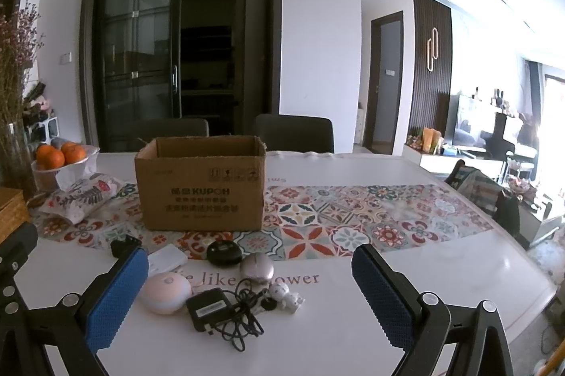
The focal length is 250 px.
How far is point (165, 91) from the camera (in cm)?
173.0
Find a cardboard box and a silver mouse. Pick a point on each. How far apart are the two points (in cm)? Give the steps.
Cardboard box: at (195, 183), depth ≈ 41.4 cm
Silver mouse: at (257, 266), depth ≈ 34.4 cm
Difference across the image ≈ 15.8 cm
Depth difference = 41.4 - 34.4 = 7.0 cm
Straight-line distance = sqrt(difference across the image^2 + depth difference^2) = sqrt(15.8^2 + 7.0^2) = 17.3 cm
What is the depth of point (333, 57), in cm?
153.7
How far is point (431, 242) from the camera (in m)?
0.408
